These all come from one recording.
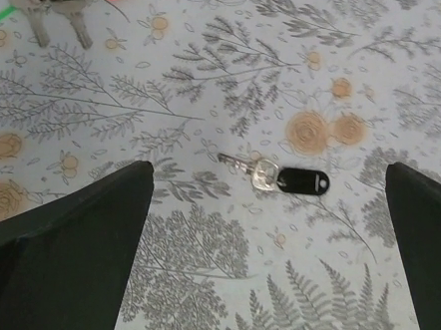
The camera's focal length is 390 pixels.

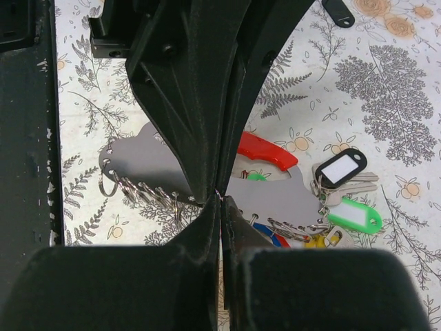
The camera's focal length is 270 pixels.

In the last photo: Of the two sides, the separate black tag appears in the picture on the right.
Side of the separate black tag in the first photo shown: right.
